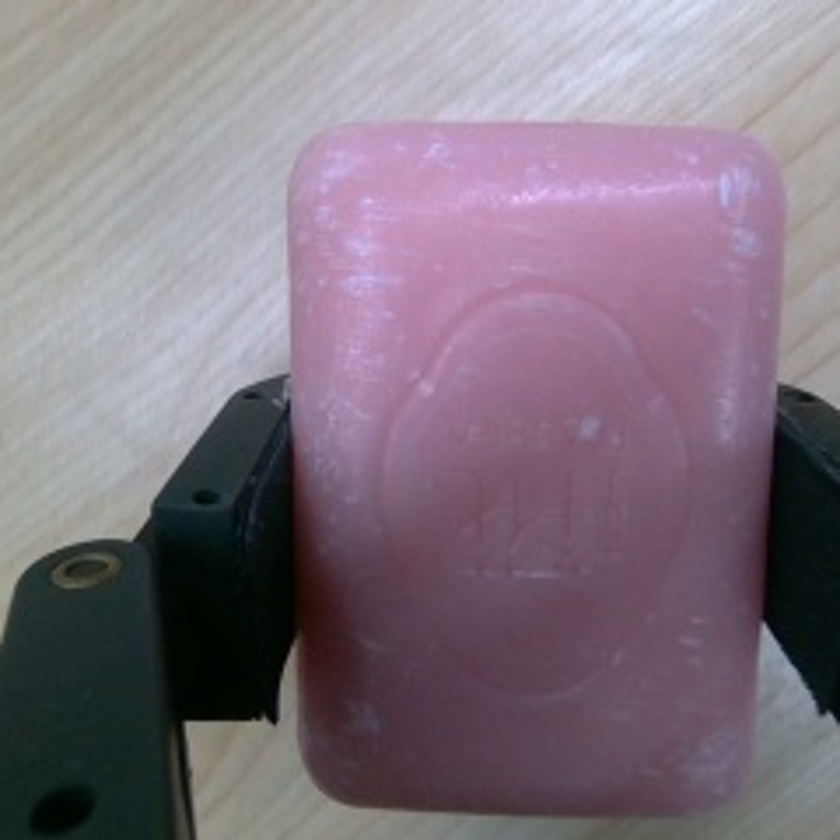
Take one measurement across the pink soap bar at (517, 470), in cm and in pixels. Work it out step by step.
True span ≈ 4.8 cm
Edges: (299, 470), (768, 470)
Span in pixels = 768 - 299 = 469 px
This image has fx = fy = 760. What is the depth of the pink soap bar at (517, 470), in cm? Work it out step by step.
Distance = focal length × true span / span in pixels = 760 × 4.8 / 469 = 7.8 cm
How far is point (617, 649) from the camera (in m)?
0.08
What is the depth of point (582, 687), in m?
0.08
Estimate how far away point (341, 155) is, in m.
0.07
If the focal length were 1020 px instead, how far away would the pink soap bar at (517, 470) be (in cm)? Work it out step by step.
Distance = focal length × true span / span in pixels = 1020 × 4.8 / 469 = 10.4 cm
